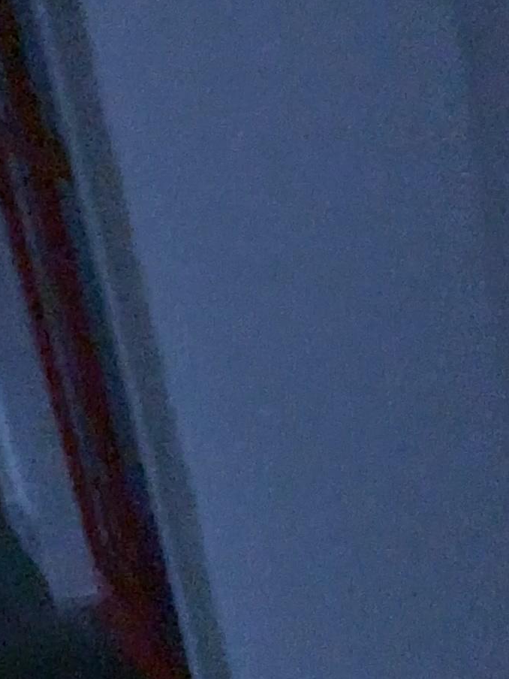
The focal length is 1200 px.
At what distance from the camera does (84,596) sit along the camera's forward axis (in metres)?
2.74

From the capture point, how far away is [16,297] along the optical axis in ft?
7.94

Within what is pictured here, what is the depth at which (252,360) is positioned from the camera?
3.35 ft

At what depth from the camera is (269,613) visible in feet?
3.98

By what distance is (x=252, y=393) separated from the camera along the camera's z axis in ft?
3.43

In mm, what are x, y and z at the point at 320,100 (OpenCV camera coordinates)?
(41, -148, 740)

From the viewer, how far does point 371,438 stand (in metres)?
0.83

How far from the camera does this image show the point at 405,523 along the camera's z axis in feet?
2.68

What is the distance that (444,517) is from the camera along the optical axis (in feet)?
2.48

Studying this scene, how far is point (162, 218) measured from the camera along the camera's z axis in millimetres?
1138
